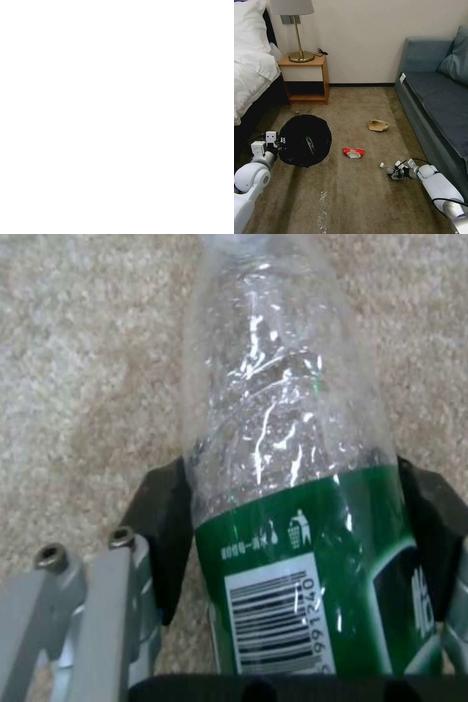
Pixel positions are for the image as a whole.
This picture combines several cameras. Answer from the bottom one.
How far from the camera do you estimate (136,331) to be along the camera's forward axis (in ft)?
0.408

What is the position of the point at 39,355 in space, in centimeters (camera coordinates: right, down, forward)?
(-7.2, -3.2, 12.5)

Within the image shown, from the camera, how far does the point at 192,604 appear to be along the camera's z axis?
4.52 inches

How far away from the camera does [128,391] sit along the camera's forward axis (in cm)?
12.1

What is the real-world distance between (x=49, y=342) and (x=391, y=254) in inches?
5.72

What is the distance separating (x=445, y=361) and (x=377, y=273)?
0.041 meters

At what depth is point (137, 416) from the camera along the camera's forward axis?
0.119m

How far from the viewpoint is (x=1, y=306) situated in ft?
0.421

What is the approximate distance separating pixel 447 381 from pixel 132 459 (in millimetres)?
129

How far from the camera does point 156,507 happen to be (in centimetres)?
9.2

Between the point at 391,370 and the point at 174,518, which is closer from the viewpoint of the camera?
the point at 174,518

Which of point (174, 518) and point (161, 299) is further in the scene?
point (161, 299)

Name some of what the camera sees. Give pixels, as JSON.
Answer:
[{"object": "clear green-labelled bottle", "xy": [289, 462]}]

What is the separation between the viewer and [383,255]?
135 mm

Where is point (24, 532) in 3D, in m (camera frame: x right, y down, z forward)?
(-0.072, 0.017, 0.116)

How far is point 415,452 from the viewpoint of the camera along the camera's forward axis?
0.123 m

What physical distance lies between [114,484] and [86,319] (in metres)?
0.050

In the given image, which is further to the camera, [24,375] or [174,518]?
[24,375]
